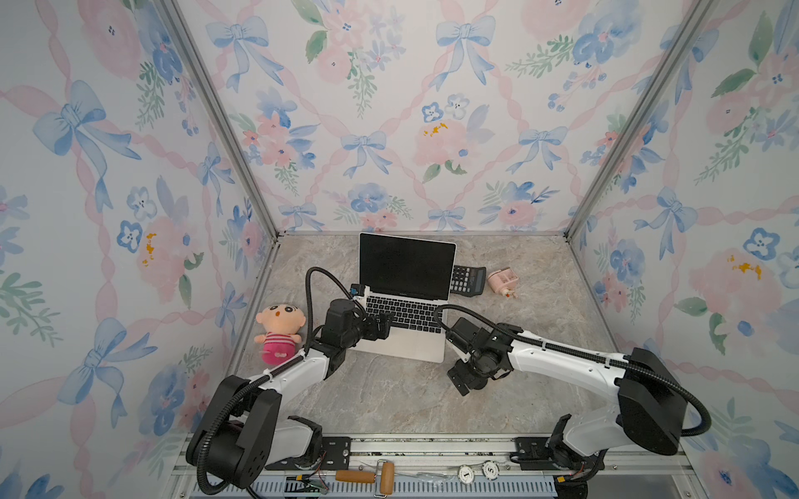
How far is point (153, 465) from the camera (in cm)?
67.9
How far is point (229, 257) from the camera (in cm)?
97.1
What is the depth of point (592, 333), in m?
0.958
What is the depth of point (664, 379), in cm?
44.9
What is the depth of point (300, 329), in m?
0.929
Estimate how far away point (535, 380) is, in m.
0.871
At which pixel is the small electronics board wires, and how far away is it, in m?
(313, 480), 0.729 m
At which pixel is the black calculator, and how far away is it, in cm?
(464, 280), 106.1 cm
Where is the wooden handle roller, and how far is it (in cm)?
(384, 472), 71.5 cm
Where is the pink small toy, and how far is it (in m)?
(504, 280), 1.024 m
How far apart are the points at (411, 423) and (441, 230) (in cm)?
72.5
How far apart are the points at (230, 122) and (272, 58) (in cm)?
23.7
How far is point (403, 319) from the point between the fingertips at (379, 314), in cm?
11.1
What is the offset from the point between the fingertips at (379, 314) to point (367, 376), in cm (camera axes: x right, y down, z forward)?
-3.2, 17.3, -1.6
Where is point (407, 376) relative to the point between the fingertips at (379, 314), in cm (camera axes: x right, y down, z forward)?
8.1, 17.3, -1.7
